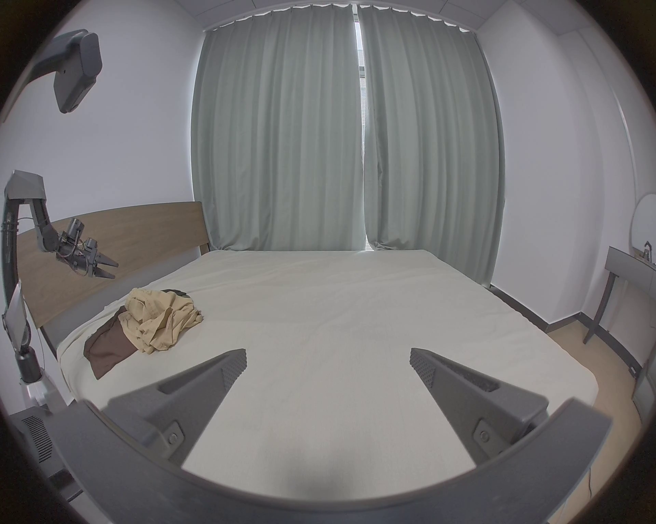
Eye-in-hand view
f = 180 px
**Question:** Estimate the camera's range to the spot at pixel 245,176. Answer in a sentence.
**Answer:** In this image, the depth of the spot at pixel 245,176 is roughly 131.0 cm.

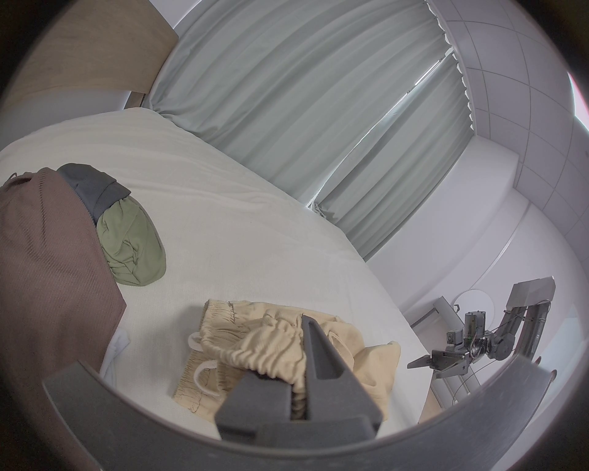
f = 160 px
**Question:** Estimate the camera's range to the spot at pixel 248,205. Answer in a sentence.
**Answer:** In this image, the depth of the spot at pixel 248,205 is roughly 57.1 cm.

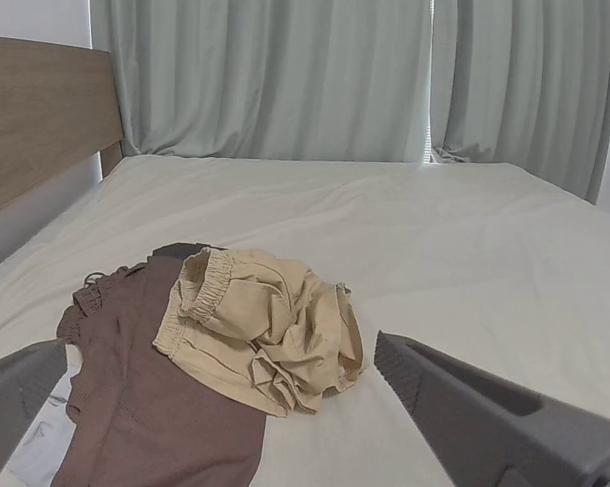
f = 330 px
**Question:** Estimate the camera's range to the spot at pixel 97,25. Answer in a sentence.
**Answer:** In this image, the depth of the spot at pixel 97,25 is roughly 97.8 cm.

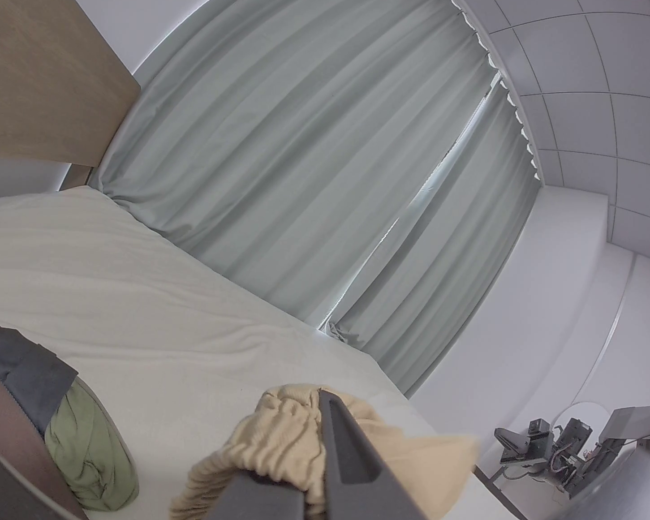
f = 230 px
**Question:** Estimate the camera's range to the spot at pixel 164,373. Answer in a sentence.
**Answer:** In this image, the depth of the spot at pixel 164,373 is roughly 33.1 cm.

